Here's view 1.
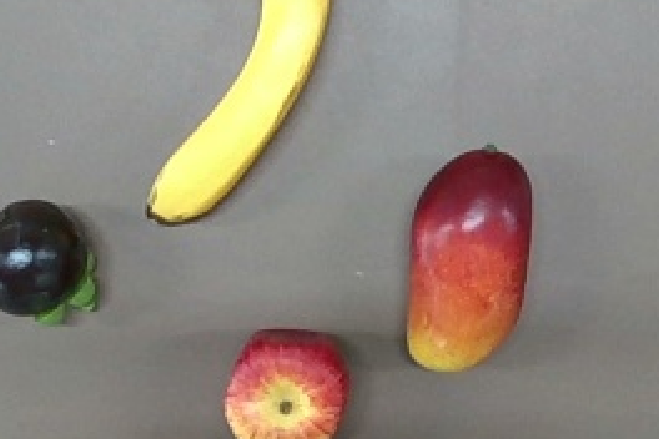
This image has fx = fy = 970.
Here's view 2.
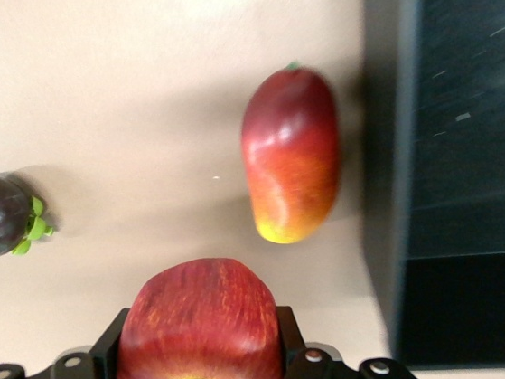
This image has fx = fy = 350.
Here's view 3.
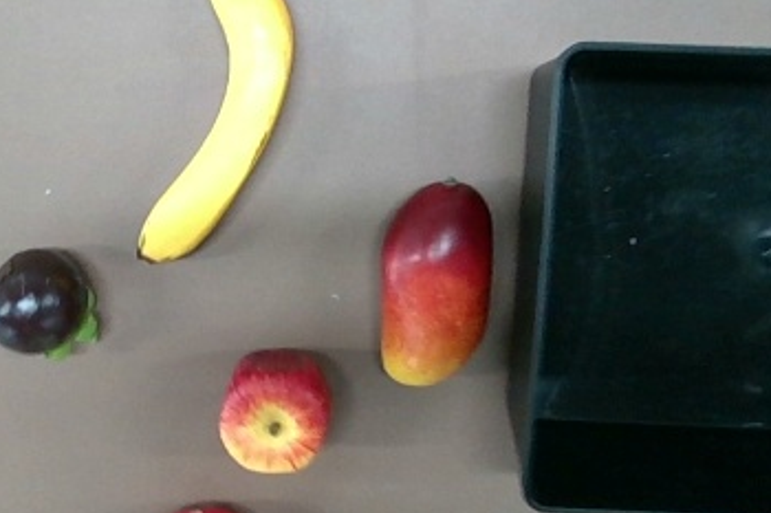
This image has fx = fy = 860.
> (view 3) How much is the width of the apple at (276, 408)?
Close to 2.5 inches.
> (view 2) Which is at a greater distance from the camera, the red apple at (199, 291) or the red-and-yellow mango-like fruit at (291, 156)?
Farther: the red-and-yellow mango-like fruit
